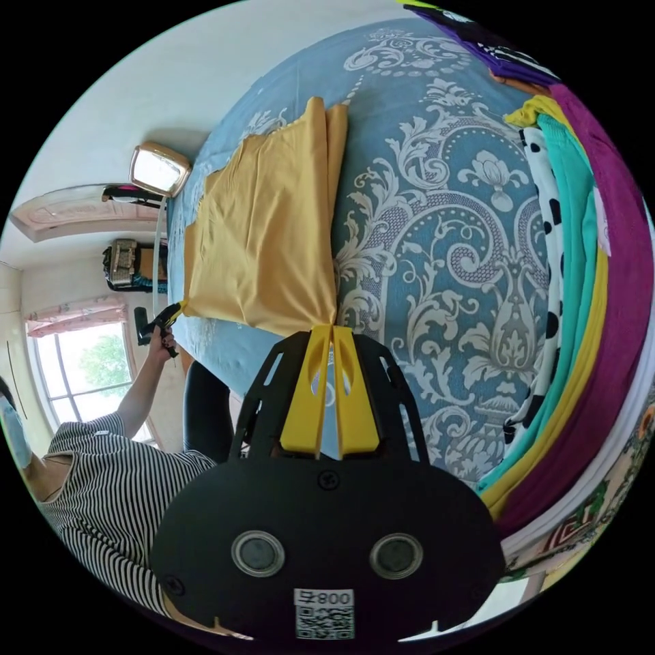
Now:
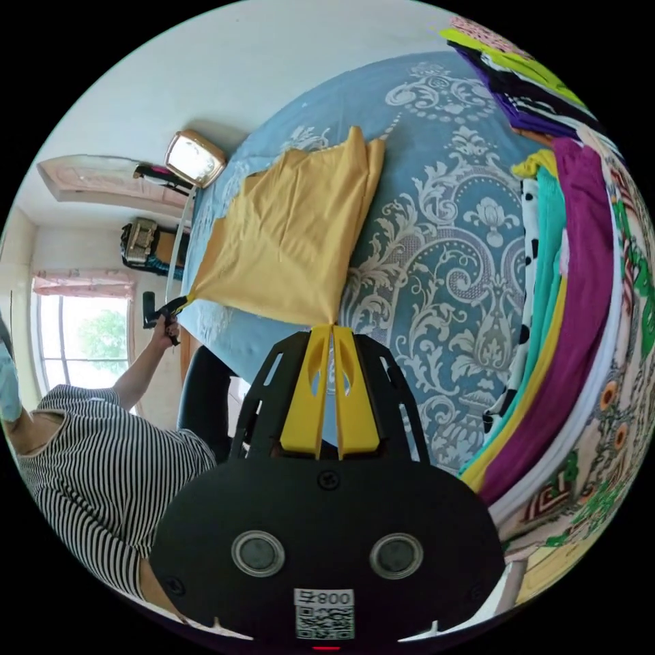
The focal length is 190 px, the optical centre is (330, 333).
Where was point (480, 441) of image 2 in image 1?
[500, 452]
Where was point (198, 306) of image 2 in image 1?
[184, 320]
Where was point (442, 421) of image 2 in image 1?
[455, 434]
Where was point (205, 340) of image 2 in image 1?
[196, 354]
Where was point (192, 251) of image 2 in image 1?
[171, 263]
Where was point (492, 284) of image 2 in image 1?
[506, 260]
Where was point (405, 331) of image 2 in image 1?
[401, 332]
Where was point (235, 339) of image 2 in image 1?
[222, 352]
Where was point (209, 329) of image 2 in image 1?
[198, 344]
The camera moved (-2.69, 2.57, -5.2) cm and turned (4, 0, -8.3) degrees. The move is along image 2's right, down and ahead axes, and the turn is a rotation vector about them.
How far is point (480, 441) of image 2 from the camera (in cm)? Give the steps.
Same point in image 1: (500, 452)
Lens distortion: too large to triangulate
Estimated depth ≈ 17.6 cm
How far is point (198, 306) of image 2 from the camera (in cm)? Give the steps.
Same point in image 1: (184, 320)
Lens distortion: too large to triangulate
Estimated depth ≈ 85.1 cm
